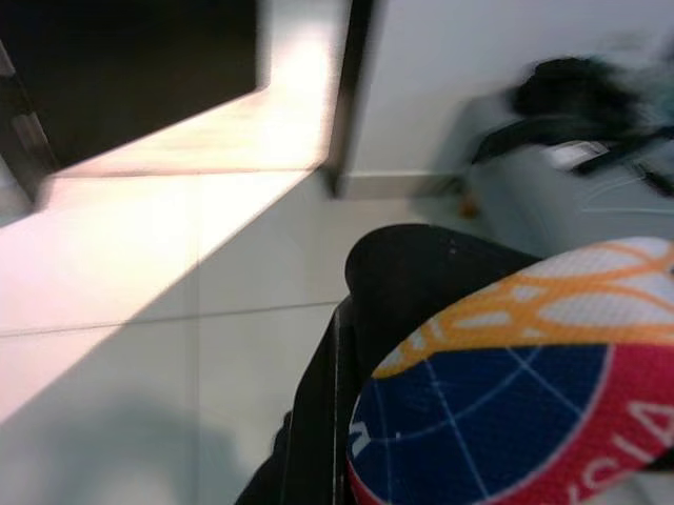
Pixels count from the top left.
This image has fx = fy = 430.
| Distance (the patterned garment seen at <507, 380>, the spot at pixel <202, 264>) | 40.6 inches |
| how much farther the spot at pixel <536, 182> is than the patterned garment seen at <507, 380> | 30.9 inches |
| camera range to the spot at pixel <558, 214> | 31.1 inches |
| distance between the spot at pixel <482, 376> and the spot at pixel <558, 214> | 32.4 inches |
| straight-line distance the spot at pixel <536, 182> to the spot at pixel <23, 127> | 45.5 inches |
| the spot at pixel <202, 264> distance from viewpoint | 40.6 inches |
